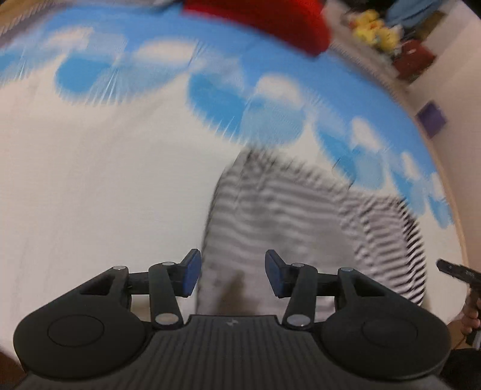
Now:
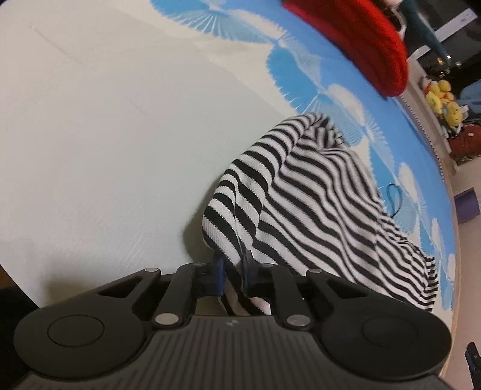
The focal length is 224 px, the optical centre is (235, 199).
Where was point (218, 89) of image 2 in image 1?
[155, 166]
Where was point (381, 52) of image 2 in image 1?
[295, 17]
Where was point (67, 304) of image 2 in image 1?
on the gripper
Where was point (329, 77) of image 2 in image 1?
[253, 74]
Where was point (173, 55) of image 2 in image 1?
[103, 151]
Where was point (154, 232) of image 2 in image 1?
hidden
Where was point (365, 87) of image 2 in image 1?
[292, 58]
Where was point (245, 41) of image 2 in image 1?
[158, 88]
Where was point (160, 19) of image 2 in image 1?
[74, 111]
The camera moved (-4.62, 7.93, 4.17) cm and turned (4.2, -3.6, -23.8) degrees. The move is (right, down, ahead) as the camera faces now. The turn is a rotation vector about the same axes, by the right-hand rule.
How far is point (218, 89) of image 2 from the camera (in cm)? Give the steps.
Same point in image 1: (155, 166)
Lens distortion: too large to triangulate
Estimated depth: about 25.6 cm
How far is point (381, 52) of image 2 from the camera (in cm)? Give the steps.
Same point in image 1: (295, 17)
Lens distortion: too large to triangulate
Estimated depth: about 54.2 cm
